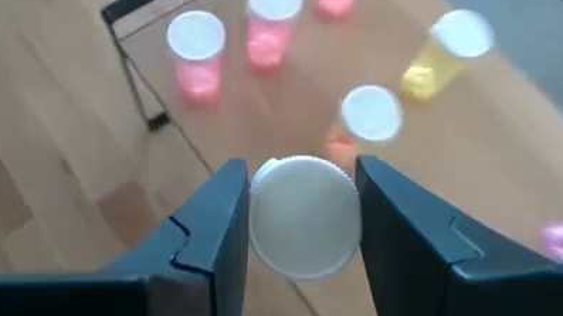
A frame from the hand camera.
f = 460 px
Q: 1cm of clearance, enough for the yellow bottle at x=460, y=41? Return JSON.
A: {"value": false}
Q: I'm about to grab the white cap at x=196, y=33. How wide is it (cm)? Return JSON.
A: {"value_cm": 3}
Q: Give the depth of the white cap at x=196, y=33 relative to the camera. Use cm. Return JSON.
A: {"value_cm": 22}
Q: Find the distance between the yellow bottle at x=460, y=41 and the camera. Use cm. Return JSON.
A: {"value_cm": 23}
